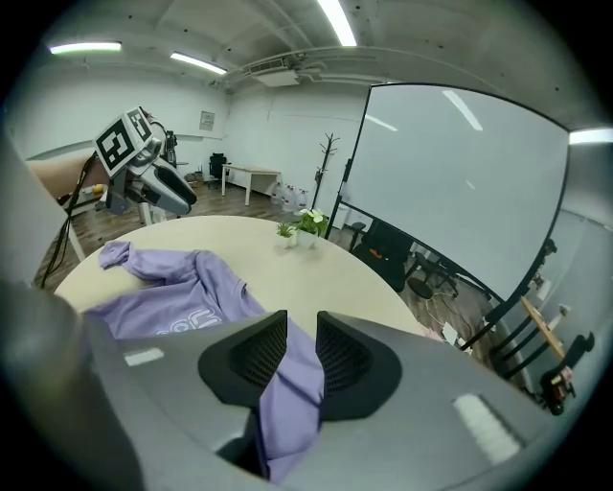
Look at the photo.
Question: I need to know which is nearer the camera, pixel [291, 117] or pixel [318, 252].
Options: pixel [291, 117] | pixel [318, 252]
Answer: pixel [318, 252]

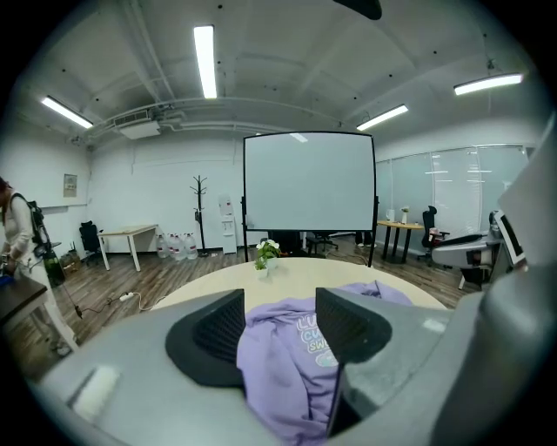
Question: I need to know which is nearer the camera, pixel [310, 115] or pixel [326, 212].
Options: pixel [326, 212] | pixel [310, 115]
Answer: pixel [326, 212]

